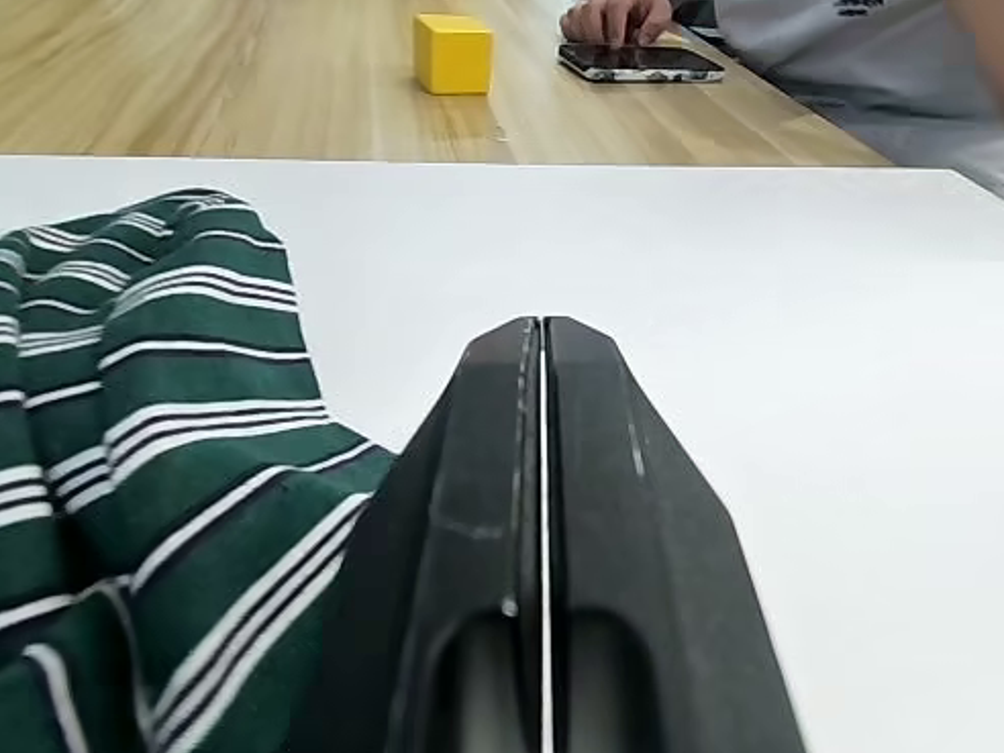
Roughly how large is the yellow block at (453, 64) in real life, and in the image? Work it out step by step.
Actual size ≈ 5.0 cm
Edge pixels: (453, 15), (453, 94)
Size in pixels = 94 - 15 = 79 px
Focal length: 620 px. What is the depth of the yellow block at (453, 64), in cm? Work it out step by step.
Depth = focal length · actual size / size in pixels = 620 · 5.0 / 79 = 39.2 cm
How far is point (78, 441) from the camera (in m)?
0.136
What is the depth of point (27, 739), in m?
0.106
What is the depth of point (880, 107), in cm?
57.6
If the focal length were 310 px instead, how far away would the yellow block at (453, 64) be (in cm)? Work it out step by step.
Depth = focal length · actual size / size in pixels = 310 · 5.0 / 79 = 19.6 cm
